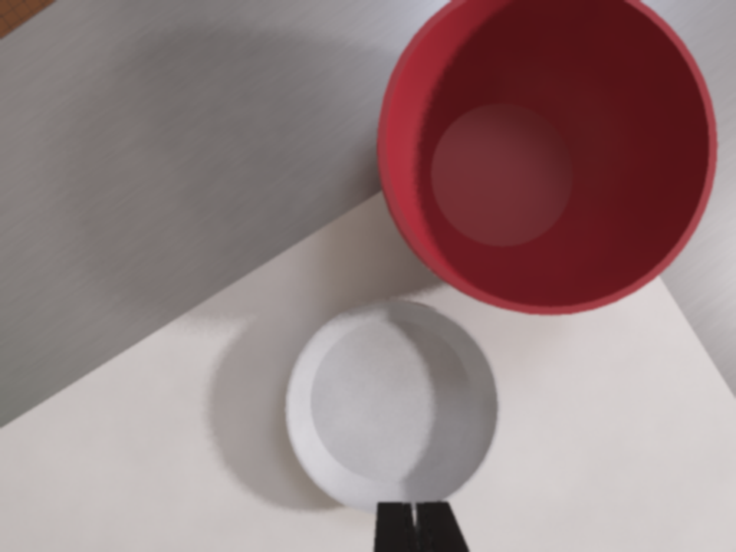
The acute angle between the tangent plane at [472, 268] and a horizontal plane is 56 degrees.
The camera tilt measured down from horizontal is 87 degrees.
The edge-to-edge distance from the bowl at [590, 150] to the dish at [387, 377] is 15 millimeters.
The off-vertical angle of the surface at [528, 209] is 90 degrees.
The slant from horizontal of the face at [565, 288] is 73 degrees.
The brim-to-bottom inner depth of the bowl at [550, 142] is 54 millimeters.
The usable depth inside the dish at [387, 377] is 12 millimeters.
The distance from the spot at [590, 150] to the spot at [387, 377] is 123 millimeters.
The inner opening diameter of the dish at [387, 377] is 81 millimeters.
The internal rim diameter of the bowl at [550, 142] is 104 millimeters.
